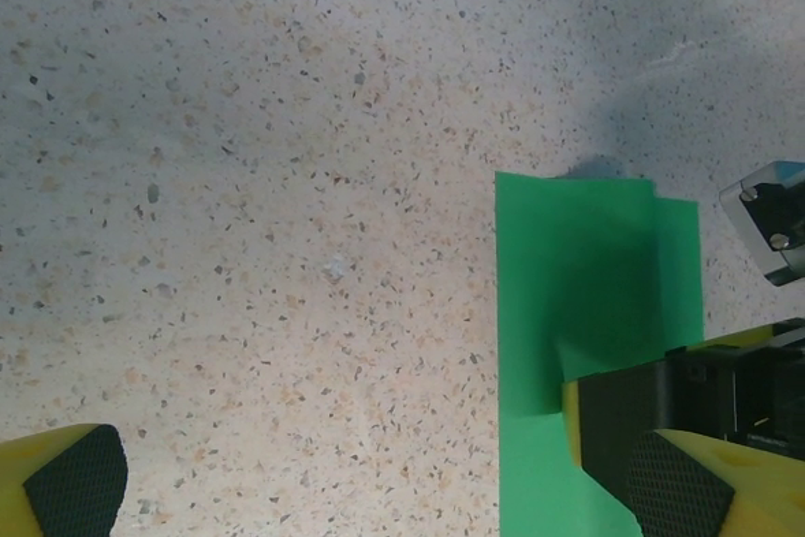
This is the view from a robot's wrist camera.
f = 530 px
[request] Along the tool's pointing axis, how far past the tip is the green sheet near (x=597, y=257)?
[reply] 16.9 centimetres
[request] Left or right: where is the green sheet relative to the jaws?
[reply] right
